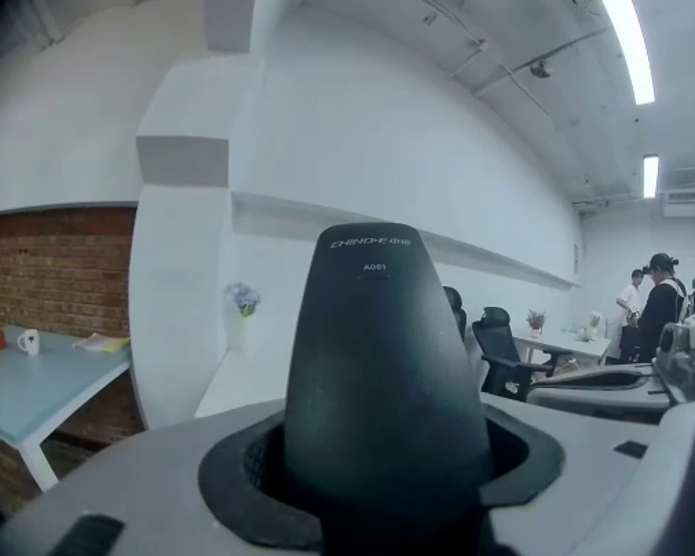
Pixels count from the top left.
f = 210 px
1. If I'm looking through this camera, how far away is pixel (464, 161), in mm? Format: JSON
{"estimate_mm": 1293}
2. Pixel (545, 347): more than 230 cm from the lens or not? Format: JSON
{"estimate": false}
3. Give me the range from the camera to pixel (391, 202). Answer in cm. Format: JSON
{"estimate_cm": 106.9}
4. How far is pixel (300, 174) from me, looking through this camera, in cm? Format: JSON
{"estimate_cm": 91.5}
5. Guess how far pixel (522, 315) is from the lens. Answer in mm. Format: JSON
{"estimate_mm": 1784}
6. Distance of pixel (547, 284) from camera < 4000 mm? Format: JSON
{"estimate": true}
